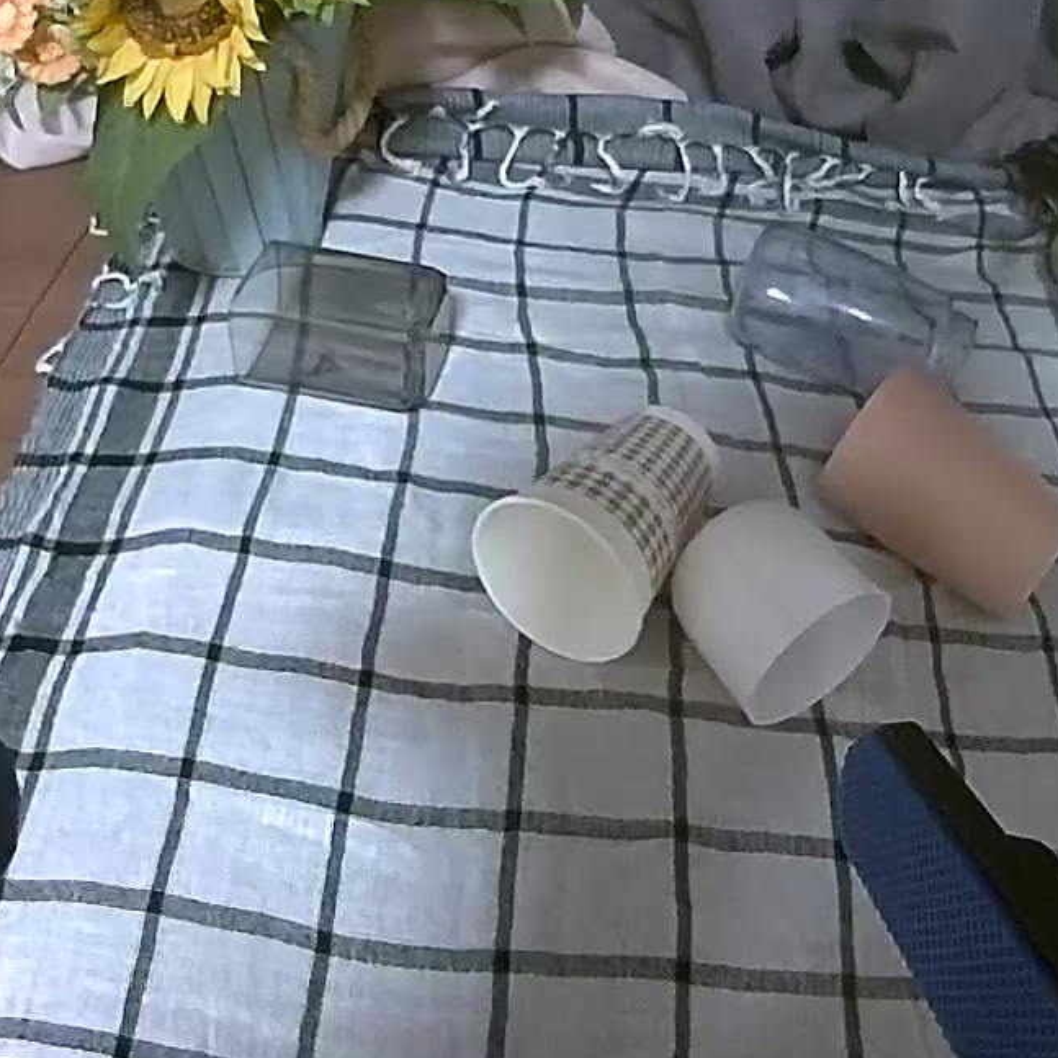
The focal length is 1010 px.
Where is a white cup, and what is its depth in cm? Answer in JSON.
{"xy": [777, 614], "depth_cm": 32.6}
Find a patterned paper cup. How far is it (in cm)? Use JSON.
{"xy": [597, 532], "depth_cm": 34.1}
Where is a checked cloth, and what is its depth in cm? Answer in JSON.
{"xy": [376, 908], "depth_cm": 30.9}
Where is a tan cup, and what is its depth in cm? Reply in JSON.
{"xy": [941, 491], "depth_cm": 37.4}
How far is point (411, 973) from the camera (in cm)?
29.3
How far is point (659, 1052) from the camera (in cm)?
27.0
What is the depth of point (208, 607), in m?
0.399
